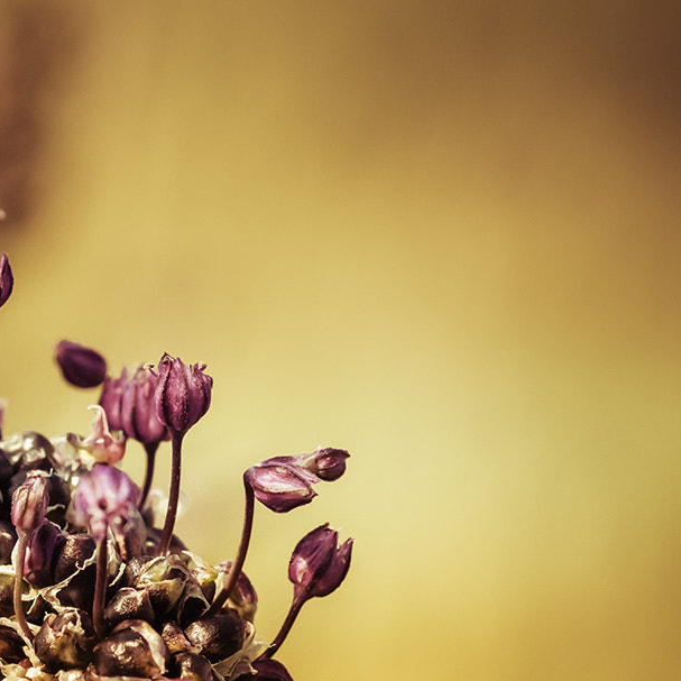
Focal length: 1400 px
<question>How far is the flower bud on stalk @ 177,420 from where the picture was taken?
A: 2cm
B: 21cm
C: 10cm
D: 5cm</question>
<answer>C</answer>
